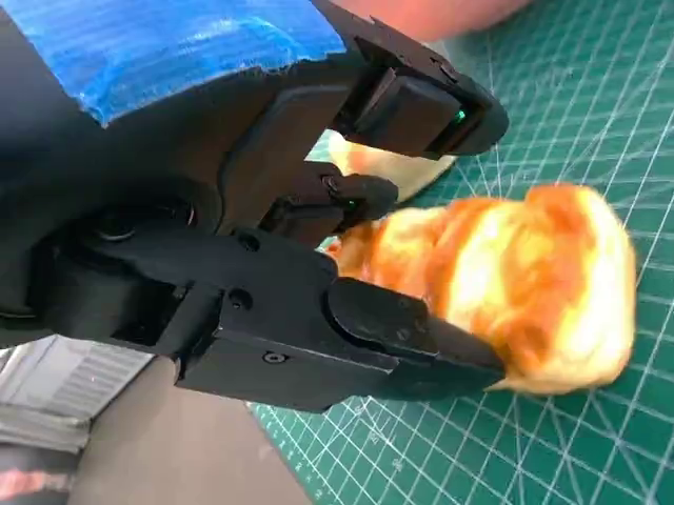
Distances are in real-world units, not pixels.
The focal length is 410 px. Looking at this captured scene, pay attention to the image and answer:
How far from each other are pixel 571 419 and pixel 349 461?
3.43 inches

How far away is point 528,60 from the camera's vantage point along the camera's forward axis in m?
0.198

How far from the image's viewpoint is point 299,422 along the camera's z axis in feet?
0.656

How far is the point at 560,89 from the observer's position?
0.564 feet

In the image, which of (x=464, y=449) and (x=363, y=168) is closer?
(x=464, y=449)

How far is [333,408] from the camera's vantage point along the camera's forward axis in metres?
0.186

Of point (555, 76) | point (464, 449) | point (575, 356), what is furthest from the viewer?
point (555, 76)

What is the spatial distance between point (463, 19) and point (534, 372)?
0.621 ft

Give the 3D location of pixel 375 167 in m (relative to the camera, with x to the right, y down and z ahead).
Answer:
(0.020, -0.043, 0.204)

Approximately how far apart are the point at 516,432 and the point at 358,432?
0.068 m

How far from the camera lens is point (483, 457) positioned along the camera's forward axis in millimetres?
124

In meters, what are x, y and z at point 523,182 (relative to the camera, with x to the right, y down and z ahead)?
(0.075, -0.029, 0.164)

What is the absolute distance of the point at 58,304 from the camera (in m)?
0.059

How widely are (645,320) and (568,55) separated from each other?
127 millimetres

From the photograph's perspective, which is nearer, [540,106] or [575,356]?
[575,356]

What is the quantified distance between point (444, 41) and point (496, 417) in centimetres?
24.3

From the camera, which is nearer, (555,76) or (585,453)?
(585,453)

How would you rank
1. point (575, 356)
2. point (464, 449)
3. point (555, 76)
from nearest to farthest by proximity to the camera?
point (575, 356)
point (464, 449)
point (555, 76)

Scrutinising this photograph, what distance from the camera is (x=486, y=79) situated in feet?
0.712

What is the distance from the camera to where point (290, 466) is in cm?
18.9

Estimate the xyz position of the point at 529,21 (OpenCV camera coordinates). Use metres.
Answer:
(0.100, -0.121, 0.212)

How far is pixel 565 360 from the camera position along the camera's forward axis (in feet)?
0.309
